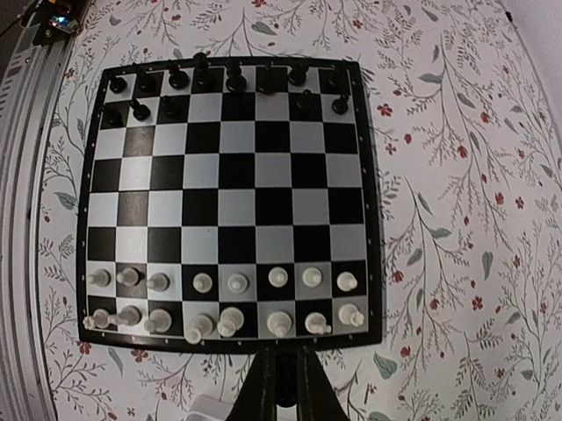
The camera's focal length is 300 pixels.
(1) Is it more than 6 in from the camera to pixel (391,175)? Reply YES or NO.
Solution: YES.
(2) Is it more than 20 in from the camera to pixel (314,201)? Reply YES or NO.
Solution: NO.
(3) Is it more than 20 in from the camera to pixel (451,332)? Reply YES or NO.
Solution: NO.
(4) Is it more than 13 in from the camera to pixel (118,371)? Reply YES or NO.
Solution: NO.
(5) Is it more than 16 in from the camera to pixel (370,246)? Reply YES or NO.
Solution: NO.
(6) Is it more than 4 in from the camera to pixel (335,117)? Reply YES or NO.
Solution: YES.
